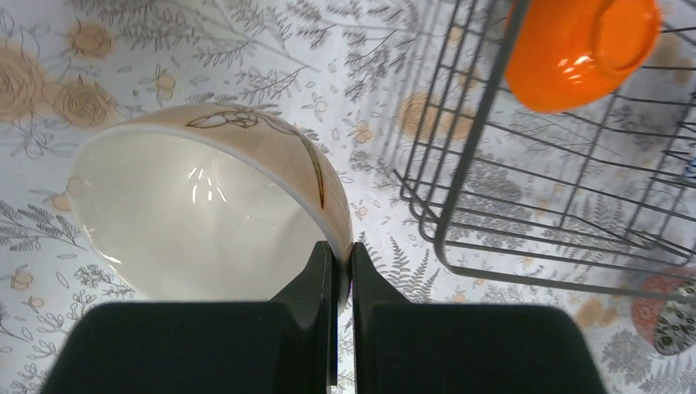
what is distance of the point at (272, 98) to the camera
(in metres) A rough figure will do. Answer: Looks like 0.26 m.
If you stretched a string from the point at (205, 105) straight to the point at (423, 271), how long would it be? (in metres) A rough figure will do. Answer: About 0.27 m, straight-line.
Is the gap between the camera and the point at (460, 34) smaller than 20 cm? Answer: no
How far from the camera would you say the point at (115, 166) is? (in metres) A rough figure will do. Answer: That's 0.14 m.
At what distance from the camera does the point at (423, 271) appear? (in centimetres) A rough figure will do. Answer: Depth: 35 cm.
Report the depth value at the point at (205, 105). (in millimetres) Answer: 132 mm, roughly.
